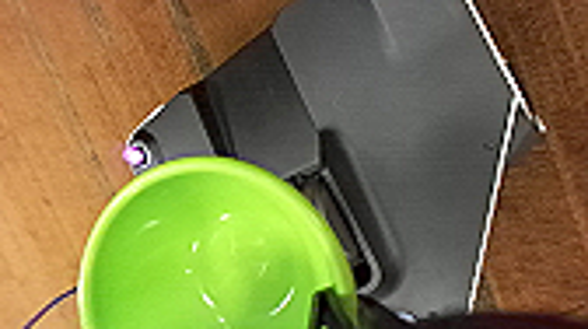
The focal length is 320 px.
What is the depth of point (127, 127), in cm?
101.7
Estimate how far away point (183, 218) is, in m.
0.158
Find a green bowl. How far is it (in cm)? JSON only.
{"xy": [215, 250], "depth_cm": 16.7}
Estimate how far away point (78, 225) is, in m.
1.277
